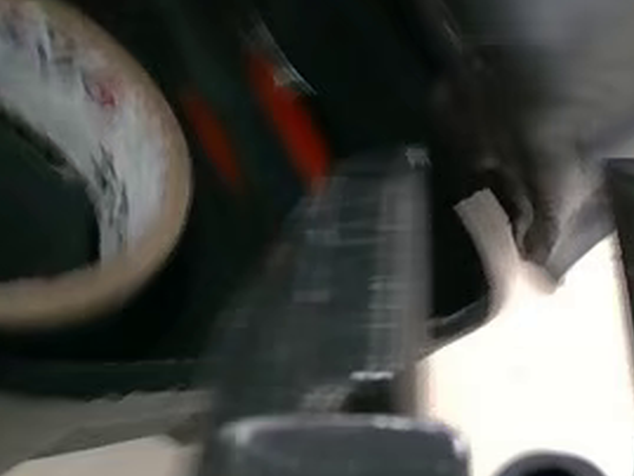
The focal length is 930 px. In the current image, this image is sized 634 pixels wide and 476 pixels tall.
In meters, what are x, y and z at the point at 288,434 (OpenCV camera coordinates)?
(-0.001, 0.011, 0.057)

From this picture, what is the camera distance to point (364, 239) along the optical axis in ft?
0.28

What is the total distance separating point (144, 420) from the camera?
0.369 ft

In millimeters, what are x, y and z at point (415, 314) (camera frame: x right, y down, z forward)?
(8, 6, 76)

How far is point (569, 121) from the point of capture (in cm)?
12.4

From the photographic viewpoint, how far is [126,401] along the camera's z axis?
104 mm

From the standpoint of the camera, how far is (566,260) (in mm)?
147

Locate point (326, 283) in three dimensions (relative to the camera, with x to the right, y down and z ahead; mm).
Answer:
(1, 4, 79)

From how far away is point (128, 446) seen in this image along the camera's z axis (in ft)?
0.49

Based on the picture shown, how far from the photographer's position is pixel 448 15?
5.00 inches

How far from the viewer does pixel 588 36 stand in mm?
117

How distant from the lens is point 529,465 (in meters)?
0.06
